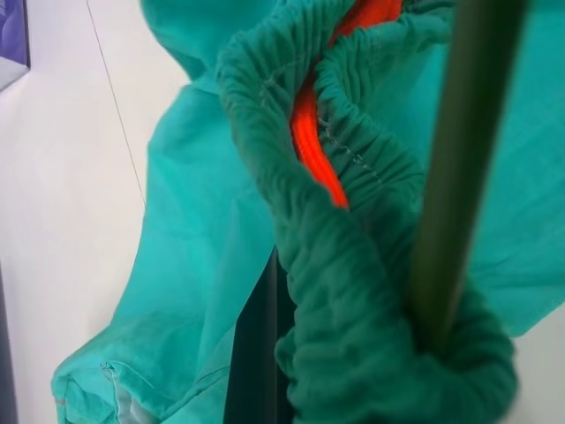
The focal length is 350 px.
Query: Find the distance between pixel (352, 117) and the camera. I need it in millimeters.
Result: About 80mm
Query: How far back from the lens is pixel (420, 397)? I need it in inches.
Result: About 2.4in
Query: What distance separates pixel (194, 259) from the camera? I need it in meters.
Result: About 0.191m
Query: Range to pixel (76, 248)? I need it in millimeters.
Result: About 290mm
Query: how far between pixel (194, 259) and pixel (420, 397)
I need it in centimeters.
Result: About 15.0cm
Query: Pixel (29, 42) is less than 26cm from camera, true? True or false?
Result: False
